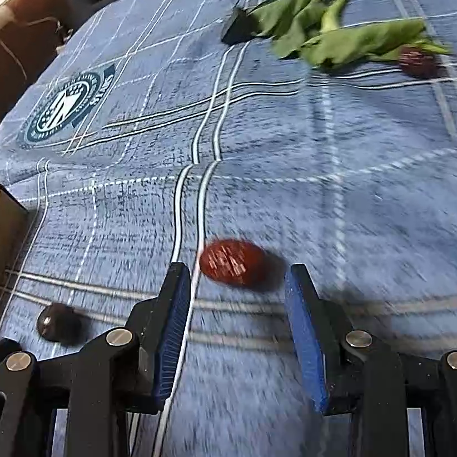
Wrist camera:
> I'd like to know the width of the wrinkled red date.
2.1cm
> Depth of the wrinkled red date from the viewer?
14.2cm
> Please estimate the real-world length of the wrinkled red date, taking its longest visible dimension.
3.1cm
